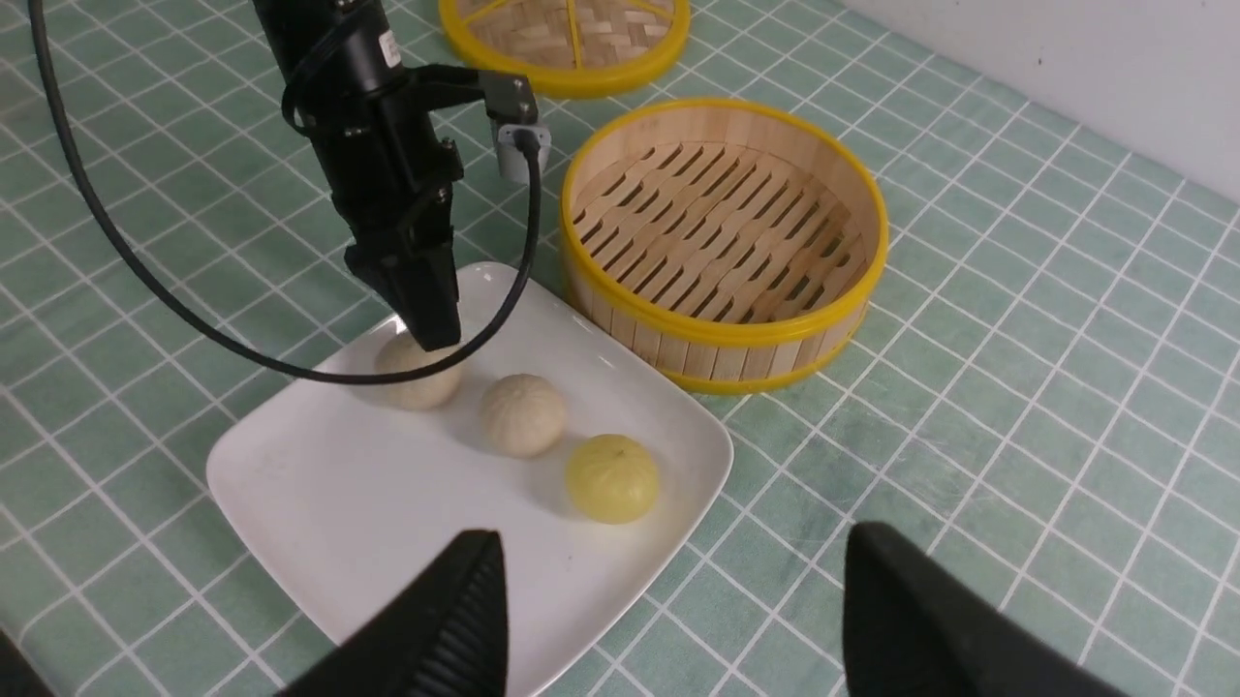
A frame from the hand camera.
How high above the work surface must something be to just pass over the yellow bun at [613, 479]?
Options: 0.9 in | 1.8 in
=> 1.8 in
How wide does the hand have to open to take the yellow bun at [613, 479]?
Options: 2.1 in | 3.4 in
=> 2.1 in
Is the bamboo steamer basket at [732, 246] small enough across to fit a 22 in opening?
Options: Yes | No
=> Yes
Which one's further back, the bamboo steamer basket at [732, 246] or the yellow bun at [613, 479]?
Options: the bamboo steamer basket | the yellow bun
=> the bamboo steamer basket
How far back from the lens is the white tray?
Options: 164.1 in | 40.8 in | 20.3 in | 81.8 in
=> 20.3 in
